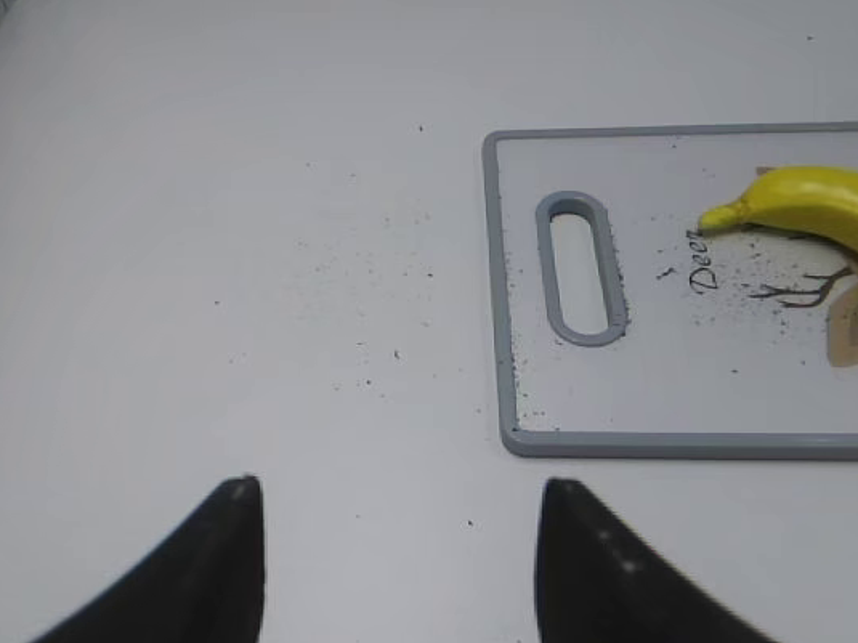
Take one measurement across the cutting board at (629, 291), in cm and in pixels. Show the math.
Physical size ≈ 17.8 cm
Edge pixels: (493, 291), (844, 291)
Size in the image = 844 - 493 = 351 px
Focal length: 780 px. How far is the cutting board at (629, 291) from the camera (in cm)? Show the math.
Distance from the camera = focal length · physical size / size in the image = 780 · 17.8 / 351 = 39.6 cm
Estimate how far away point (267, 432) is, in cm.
38.2
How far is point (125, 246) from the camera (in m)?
0.464
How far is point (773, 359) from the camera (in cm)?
38.5
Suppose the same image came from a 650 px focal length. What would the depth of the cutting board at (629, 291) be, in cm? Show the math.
Distance from the camera = focal length · physical size / size in the image = 650 · 17.8 / 351 = 33.0 cm
